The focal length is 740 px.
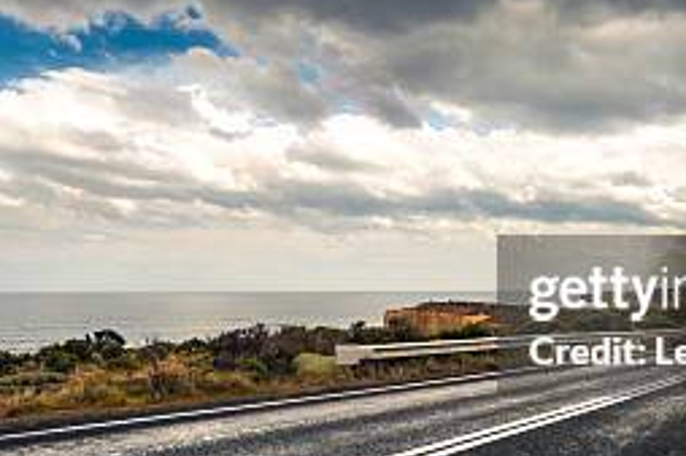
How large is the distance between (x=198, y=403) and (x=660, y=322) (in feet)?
121

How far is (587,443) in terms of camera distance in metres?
9.42

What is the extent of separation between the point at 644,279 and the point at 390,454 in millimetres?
41907

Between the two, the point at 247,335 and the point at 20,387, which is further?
the point at 247,335

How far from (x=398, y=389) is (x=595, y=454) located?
23.5 feet

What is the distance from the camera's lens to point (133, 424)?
10472 mm

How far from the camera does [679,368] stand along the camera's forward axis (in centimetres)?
2057

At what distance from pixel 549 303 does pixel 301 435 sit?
37.6 meters

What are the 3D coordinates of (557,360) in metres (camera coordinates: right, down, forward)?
(6.51, 3.96, 23.11)

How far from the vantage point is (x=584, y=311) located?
1724 inches

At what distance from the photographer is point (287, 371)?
17.8 m

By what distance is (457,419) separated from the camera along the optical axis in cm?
1125

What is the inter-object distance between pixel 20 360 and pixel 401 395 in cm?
1242

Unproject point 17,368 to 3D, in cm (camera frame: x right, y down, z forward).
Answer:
(-830, 354, 1961)

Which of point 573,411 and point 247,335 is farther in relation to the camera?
point 247,335

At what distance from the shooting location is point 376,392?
594 inches

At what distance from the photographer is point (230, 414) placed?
1175 cm

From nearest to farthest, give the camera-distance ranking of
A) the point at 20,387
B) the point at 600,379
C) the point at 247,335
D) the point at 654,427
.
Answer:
the point at 654,427 → the point at 20,387 → the point at 600,379 → the point at 247,335

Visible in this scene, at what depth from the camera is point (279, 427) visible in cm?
1038

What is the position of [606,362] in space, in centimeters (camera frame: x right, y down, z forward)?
(772, 391, 2235)

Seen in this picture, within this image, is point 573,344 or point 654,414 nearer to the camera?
point 654,414

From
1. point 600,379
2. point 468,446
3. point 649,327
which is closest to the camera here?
point 468,446

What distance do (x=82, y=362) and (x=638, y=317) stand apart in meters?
33.5
